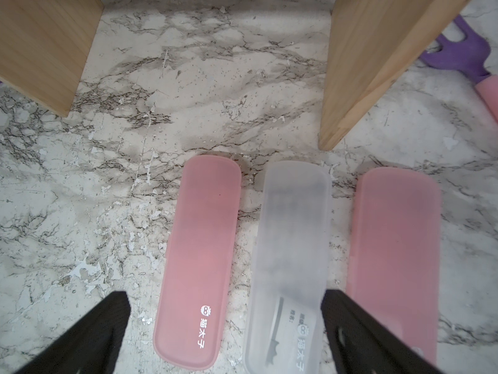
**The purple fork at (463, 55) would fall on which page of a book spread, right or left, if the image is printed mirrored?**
Left

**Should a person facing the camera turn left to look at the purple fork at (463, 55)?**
Yes

